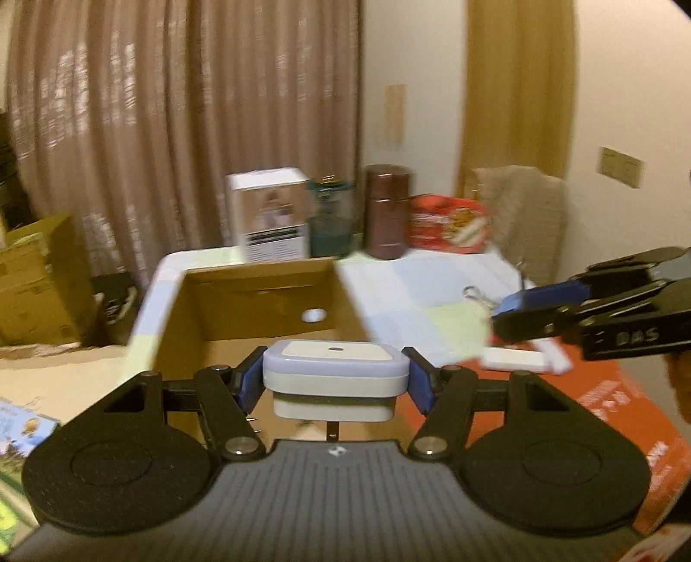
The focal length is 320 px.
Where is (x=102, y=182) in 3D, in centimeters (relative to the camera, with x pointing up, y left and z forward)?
(45.4, 116.4, 123.6)

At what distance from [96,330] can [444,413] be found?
138.7 cm

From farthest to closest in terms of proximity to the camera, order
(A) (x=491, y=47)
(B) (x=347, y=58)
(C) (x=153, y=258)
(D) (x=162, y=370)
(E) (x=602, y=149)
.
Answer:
1. (C) (x=153, y=258)
2. (B) (x=347, y=58)
3. (E) (x=602, y=149)
4. (A) (x=491, y=47)
5. (D) (x=162, y=370)

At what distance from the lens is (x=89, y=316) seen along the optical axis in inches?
37.94

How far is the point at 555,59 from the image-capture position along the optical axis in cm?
67.3

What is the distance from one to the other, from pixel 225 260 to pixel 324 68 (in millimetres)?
1142

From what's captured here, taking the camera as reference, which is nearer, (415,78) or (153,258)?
(415,78)

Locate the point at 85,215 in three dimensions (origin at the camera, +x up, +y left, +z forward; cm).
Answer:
(30.3, 129.9, 126.6)

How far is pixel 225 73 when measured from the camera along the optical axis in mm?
1205

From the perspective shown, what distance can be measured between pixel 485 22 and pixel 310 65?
890 millimetres

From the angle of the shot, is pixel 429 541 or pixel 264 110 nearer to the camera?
pixel 429 541

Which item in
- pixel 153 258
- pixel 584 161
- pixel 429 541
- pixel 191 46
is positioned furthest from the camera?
pixel 153 258

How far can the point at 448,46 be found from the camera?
0.687 meters

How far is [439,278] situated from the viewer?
649 millimetres

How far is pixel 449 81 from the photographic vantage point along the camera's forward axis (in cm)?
73.1

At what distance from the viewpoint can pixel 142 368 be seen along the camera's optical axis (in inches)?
16.10

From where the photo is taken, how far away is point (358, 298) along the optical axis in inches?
23.19

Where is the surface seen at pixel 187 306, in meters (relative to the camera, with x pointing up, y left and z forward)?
(-0.043, 0.204, 0.403)

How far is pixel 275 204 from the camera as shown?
1.952ft

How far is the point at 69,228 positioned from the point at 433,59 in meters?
1.322

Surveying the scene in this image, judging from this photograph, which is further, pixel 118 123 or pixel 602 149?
pixel 118 123

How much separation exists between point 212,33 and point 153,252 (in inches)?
44.48

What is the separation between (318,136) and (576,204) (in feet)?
3.821
